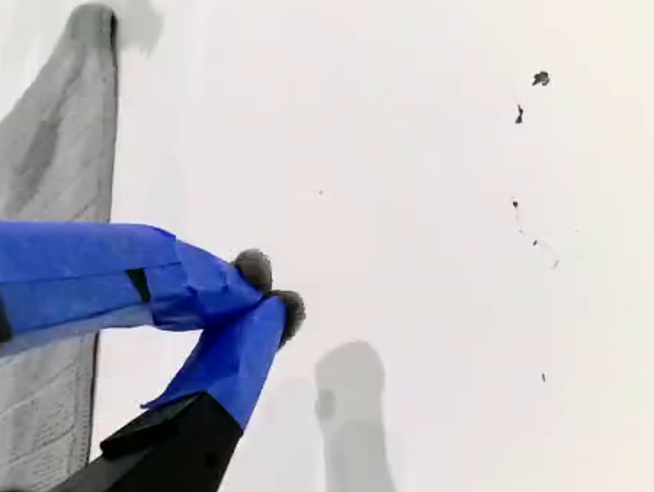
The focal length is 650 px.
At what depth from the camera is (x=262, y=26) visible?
225 millimetres

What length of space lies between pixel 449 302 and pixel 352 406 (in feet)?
0.106

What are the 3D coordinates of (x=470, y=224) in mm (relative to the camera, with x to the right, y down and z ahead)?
(30, -4, 138)

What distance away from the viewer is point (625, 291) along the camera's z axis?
112 mm

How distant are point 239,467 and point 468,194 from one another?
0.088 meters

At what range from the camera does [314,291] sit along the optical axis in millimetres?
165

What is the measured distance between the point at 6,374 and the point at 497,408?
9.06 inches

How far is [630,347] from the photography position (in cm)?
10.9

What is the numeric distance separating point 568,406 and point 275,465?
7.3 centimetres

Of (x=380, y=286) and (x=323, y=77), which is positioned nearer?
(x=380, y=286)

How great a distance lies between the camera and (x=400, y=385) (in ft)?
0.454

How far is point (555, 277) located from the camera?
12.1 cm

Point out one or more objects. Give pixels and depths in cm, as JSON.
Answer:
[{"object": "towel", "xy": [44, 178], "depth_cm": 33.5}]

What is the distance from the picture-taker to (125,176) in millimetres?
268

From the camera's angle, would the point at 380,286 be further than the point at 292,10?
No

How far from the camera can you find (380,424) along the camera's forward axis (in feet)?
0.456

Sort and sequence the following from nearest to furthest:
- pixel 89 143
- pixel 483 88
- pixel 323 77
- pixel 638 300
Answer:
pixel 638 300
pixel 483 88
pixel 323 77
pixel 89 143

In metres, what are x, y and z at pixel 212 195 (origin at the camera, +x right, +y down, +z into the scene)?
(-0.037, -0.016, 0.214)
